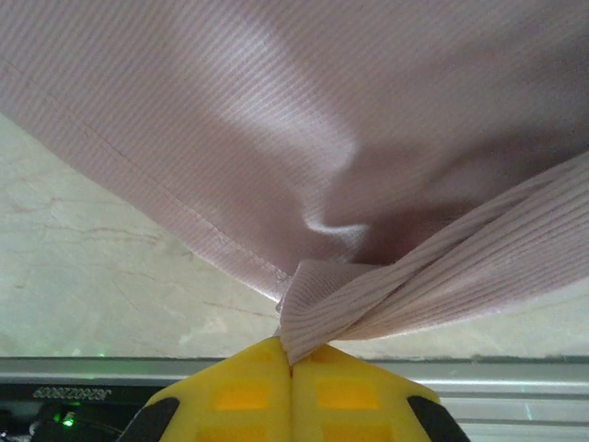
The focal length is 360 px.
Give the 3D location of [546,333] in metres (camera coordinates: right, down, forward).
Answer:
(0.108, 0.047, 0.150)

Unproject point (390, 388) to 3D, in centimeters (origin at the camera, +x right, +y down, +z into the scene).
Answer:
(1.9, 3.0, 6.6)

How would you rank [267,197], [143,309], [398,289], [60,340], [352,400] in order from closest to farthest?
[352,400] → [398,289] → [267,197] → [143,309] → [60,340]

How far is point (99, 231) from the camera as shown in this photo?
13.3 centimetres

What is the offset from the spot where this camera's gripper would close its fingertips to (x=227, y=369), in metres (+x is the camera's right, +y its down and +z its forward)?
(-0.013, -0.005, -0.020)

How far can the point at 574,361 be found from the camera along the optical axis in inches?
6.34

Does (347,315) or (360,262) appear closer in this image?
(347,315)

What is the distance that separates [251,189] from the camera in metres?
0.115

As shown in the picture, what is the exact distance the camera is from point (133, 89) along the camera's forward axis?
0.323ft

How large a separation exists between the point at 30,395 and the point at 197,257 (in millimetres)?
173

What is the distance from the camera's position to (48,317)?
170mm

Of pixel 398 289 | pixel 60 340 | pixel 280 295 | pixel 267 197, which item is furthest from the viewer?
pixel 60 340

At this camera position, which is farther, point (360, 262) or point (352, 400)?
point (360, 262)

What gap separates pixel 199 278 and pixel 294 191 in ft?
0.191

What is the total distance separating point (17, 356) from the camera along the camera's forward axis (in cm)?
19.5

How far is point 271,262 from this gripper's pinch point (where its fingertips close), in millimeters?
45

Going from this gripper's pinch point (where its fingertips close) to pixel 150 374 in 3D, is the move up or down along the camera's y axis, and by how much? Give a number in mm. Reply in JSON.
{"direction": "down", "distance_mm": 49}

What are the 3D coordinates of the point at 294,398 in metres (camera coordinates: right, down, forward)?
(0.001, 0.032, 0.065)

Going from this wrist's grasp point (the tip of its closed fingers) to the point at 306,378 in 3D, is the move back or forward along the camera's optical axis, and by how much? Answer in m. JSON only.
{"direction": "back", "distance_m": 0.024}

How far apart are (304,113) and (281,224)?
0.131 feet

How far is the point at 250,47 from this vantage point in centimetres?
8.9

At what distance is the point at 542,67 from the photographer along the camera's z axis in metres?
0.087

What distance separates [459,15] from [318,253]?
0.079m

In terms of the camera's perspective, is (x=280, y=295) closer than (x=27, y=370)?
Yes

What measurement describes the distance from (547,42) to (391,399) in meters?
0.087

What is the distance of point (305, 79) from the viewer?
9.3 cm
